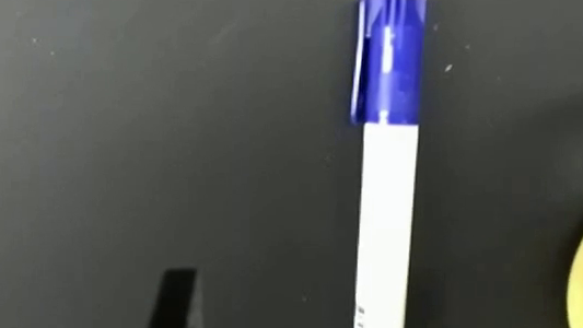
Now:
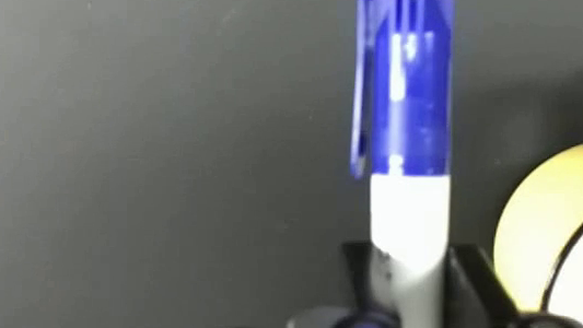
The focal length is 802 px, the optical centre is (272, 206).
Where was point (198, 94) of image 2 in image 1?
[189, 141]
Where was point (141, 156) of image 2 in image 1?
[123, 225]
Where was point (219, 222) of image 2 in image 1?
[226, 298]
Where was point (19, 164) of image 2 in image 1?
out of view
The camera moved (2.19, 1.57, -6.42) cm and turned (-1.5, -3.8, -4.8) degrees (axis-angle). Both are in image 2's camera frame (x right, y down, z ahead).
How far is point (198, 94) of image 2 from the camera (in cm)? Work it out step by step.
In image 1: (189, 141)
Lens distortion: small
With the camera's turn undone = (189, 141) rotated by (1.5, 3.8, 4.8) degrees = (249, 116)
Disparity in x = 249 - 198 = 51 px
Pixels from centre = 249 - 272 = -23 px
Depth = (focal length · move right - pixels from centre · move ahead) / disparity = (802 · 2.19 - (-23) · (-6.42)) / 51 = (1756.38 - 147.66) / 51 = 1608.72 / 51 = 31.5 cm
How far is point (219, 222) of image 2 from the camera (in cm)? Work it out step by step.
In image 1: (226, 298)
Lens distortion: small
With the camera's turn undone = (226, 298) rotated by (1.5, 3.8, 4.8) degrees = (273, 275)
Disparity in x = 273 - 219 = 54 px
Pixels from centre = 273 - 272 = 1 px
Depth = (focal length · move right - pixels from centre · move ahead) / disparity = (802 · 2.19 - 1 · (-6.42)) / 54 = (1756.38 - (-6.42)) / 54 = 1762.8 / 54 = 32.6 cm
